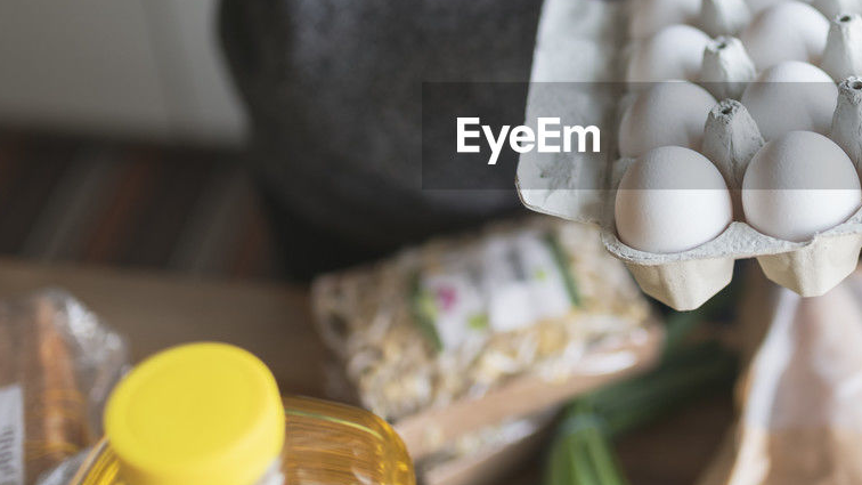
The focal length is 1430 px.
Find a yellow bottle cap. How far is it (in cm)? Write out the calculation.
Location: (196, 425)
Edge pixels: (115, 455), (279, 393)
Span in pixels = √((279 - 115)² + (455 - 393)²) = 175 px
Actual span ≈ 5.3 cm
Depth = focal length · actual span / span in pixels = 1430 · 5.3 / 175 = 43.3 cm
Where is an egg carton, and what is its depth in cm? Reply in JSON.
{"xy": [725, 73], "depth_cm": 55.8}
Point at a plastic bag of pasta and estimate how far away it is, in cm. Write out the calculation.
Location: (485, 329)
Edge pixels: (333, 352), (645, 302)
Span in pixels = √((645 - 333)² + (352 - 302)²) = 316 px
Actual span ≈ 15.9 cm
Depth = focal length · actual span / span in pixels = 1430 · 15.9 / 316 = 72.0 cm
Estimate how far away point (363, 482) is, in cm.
50.9
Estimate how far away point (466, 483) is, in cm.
70.5
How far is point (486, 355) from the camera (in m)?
0.70
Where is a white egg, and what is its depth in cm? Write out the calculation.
Location: (800, 186)
Edge pixels: (741, 199), (858, 175)
Span in pixels = √((858 - 741)² + (199 - 175)²) = 119 px
Actual span ≈ 4.2 cm
Depth = focal length · actual span / span in pixels = 1430 · 4.2 / 119 = 50.5 cm
